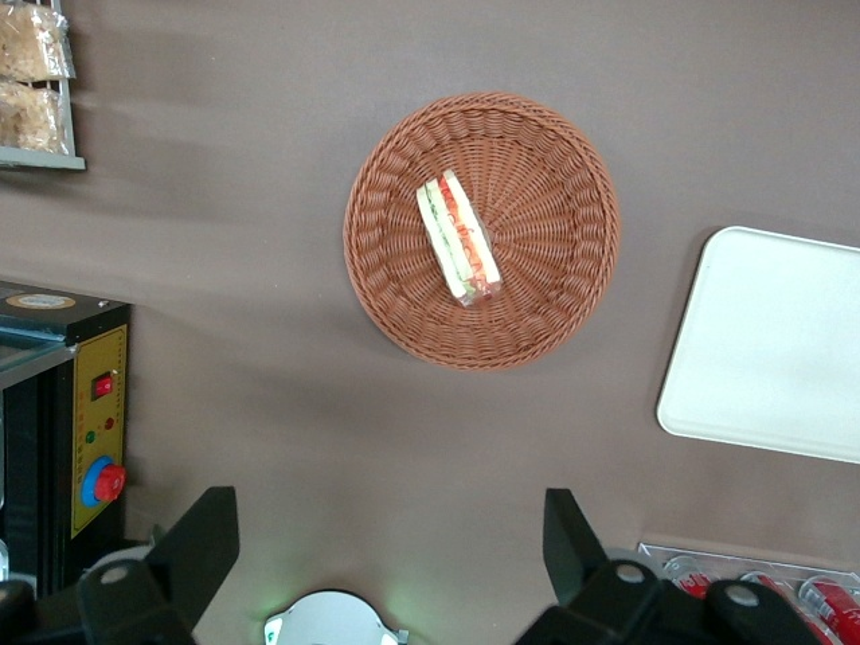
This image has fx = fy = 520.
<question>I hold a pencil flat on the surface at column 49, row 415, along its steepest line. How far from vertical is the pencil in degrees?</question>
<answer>37</answer>
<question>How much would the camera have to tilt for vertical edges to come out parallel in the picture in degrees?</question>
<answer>77</answer>
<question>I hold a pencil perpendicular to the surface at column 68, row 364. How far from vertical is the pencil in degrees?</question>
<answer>87</answer>
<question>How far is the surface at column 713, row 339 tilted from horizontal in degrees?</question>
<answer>1</answer>
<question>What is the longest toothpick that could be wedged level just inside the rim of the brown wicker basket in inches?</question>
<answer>10.7</answer>
